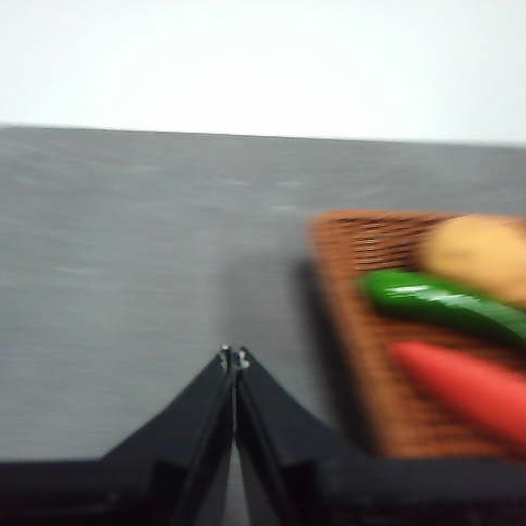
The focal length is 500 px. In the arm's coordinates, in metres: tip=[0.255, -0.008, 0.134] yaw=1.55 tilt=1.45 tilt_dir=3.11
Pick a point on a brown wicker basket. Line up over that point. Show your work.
Brown wicker basket: at (368, 363)
Where the gripper would land: below the image
Gap right in the image: about 0.076 m
Gap up in the image: about 0.102 m
Image right, in the arm's axes = (cos(yaw), sin(yaw)) = (cos(1.55), sin(1.55)) = (0.021, 1.000)
Image up, in the arm's axes = (-sin(yaw), cos(yaw)) = (-1.000, 0.021)
Move = gap right * image right + gap up * image up = 0.076 * (0.021, 1.000) + 0.102 * (-1.000, 0.021) = (-0.100, 0.078) m
Goal = tip + move = (0.255, -0.008) + (-0.100, 0.078) = (0.155, 0.070) m
Distance to move = sqrt((-0.100)^2 + 0.078^2) = 0.127 m
Lined up to begin with (within 0.02 m)? 0.127 >= 0.02, so no
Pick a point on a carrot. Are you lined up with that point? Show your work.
Carrot: at (494, 398)
Where the gripper would land: below the image
Gap right in the image: about 0.146 m
Gap up in the image: about 0.097 m
Image right, in the arm's axes = (cos(yaw), sin(yaw)) = (cos(1.55), sin(1.55)) = (0.021, 1.000)
Image up, in the arm's axes = (-sin(yaw), cos(yaw)) = (-1.000, 0.021)
Move = gap right * image right + gap up * image up = 0.146 * (0.021, 1.000) + 0.097 * (-1.000, 0.021) = (-0.094, 0.148) m
Goal = tip + move = (0.255, -0.008) + (-0.094, 0.148) = (0.161, 0.140) m
Distance to move = sqrt((-0.094)^2 + 0.148^2) = 0.175 m
Lined up (within 0.02 m)? 0.175 >= 0.02, so no
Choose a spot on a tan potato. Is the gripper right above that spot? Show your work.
Tan potato: at (494, 258)
Where the gripper would land: below the image
Gap right in the image: about 0.177 m
Gap up in the image: about 0.191 m
Image right, in the arm's axes = (cos(yaw), sin(yaw)) = (cos(1.55), sin(1.55)) = (0.021, 1.000)
Image up, in the arm's axes = (-sin(yaw), cos(yaw)) = (-1.000, 0.021)
Move = gap right * image right + gap up * image up = 0.177 * (0.021, 1.000) + 0.191 * (-1.000, 0.021) = (-0.187, 0.181) m
Goal = tip + move = (0.255, -0.008) + (-0.187, 0.181) = (0.068, 0.173) m
Distance to move = sqrt((-0.187)^2 + 0.181^2) = 0.260 m
Lined up (within 0.02 m)? 0.260 >= 0.02, so no
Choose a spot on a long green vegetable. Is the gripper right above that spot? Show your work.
Long green vegetable: at (467, 312)
Where the gripper would land: below the image
Gap right in the image: about 0.160 m
Gap up in the image: about 0.171 m
Image right, in the arm's axes = (cos(yaw), sin(yaw)) = (cos(1.55), sin(1.55)) = (0.021, 1.000)
Image up, in the arm's axes = (-sin(yaw), cos(yaw)) = (-1.000, 0.021)
Move = gap right * image right + gap up * image up = 0.160 * (0.021, 1.000) + 0.171 * (-1.000, 0.021) = (-0.168, 0.164) m
Goal = tip + move = (0.255, -0.008) + (-0.168, 0.164) = (0.087, 0.156) m
Distance to move = sqrt((-0.168)^2 + 0.164^2) = 0.235 m
Lined up (within 0.02 m)? 0.235 >= 0.02, so no
